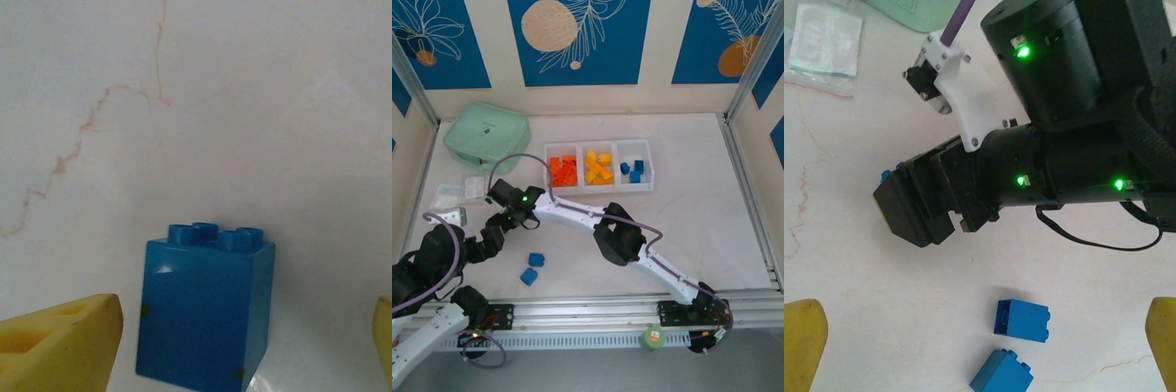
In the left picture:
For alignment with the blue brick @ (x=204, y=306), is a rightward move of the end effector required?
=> no
